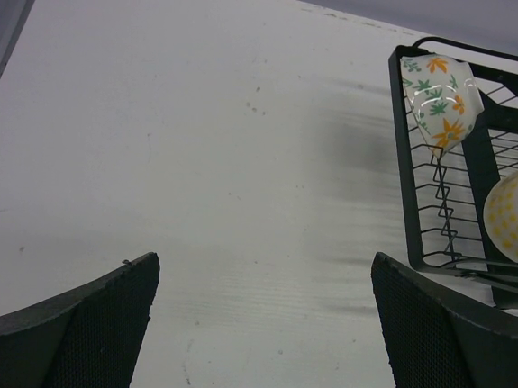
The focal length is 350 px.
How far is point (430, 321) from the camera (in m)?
0.09
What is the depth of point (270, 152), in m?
0.46
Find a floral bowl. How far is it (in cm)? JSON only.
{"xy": [441, 90], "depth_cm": 33.8}
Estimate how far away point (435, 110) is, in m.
0.34
